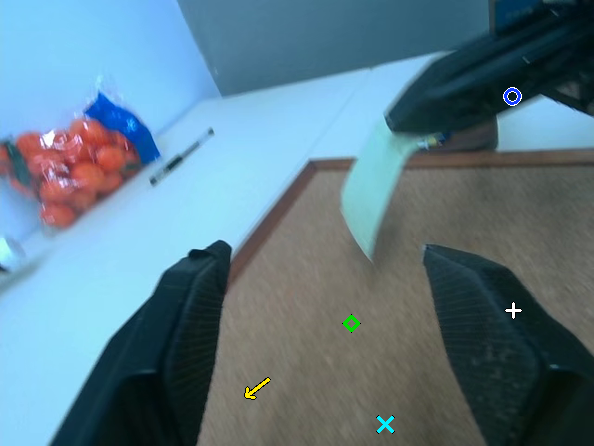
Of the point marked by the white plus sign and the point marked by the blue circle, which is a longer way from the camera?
The point marked by the blue circle, it's more distant.
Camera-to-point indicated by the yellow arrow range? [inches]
Estimated at 7.5 inches.
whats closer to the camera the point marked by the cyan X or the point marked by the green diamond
The point marked by the cyan X, it seems.
